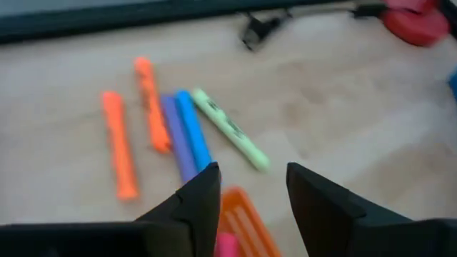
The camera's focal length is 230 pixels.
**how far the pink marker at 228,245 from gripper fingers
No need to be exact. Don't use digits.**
thirteen centimetres

